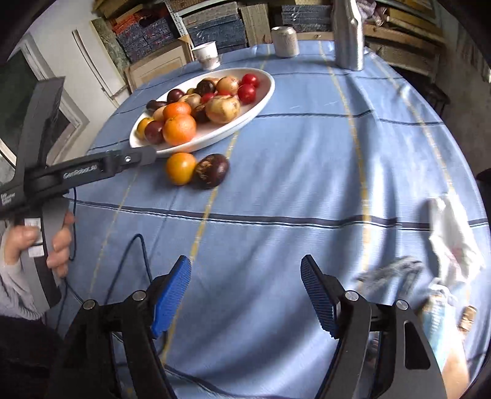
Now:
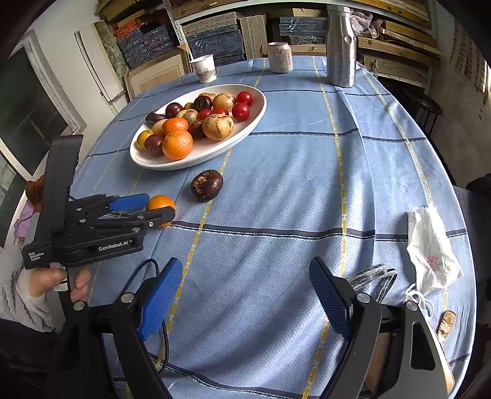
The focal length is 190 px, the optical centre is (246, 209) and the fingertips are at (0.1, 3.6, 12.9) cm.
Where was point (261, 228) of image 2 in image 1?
[274, 216]
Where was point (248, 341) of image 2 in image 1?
[259, 345]
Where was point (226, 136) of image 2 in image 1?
[232, 118]
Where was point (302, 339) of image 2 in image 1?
[322, 342]
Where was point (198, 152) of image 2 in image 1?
[201, 135]
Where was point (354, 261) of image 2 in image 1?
[378, 253]
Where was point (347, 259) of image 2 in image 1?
[371, 251]
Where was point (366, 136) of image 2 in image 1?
[381, 118]
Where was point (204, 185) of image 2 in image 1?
[208, 170]
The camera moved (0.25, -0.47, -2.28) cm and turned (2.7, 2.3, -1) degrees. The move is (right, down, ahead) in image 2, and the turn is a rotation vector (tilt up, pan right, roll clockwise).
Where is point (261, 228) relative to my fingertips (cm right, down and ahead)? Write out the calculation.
In image 1: (274, 216)
Lens distortion: small
With the camera's turn undone = (274, 216) rotated by (-2.7, -2.3, 1) degrees = (266, 225)
Disparity in x = 266 − 261 = 5 px, too small to triangulate
Estimated depth ≈ 19.7 cm
Right of the camera = (x − centre x) × depth / focal length = (261 − 246) × 19.7 / 190 = 1.6 cm
Down from the camera = (y − centre y) × depth / focal length = (228 − 209) × 19.7 / 190 = 2.0 cm
From the fingertips = (right, down, depth) − fingertips = (1.6, 2.0, 19.7) − (0.1, 3.6, 12.9) = (1.5, -1.6, 6.8) cm
If I closed now, would that point be between the fingertips? no
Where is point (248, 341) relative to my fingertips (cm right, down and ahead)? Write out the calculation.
In image 1: (259, 345)
Lens distortion: large, but it mostly cancels out here
With the camera's turn undone = (259, 345) rotated by (-2.7, -2.3, 1) degrees = (249, 359)
Disparity in y = 359 − 341 = 18 px
Pixels from centre = 359 − 209 = 150 px
Depth = (focal length × move down − pixels from centre × move ahead) / disparity = (190 × (-0.47) − 150 × (-2.28)) / 18 = (-89.3 − (-342)) / 18 = 252.7 / 18 = 14.0 cm
Right of the camera ≈ 0.2 cm
Down from the camera ≈ 11.9 cm
From the fingertips = (right, down, depth) − fingertips = (0.2, 11.9, 14.0) − (0.1, 3.6, 12.9) = (0.1, 8.3, 1.1) cm
If I closed now, would that point be between the fingertips? no
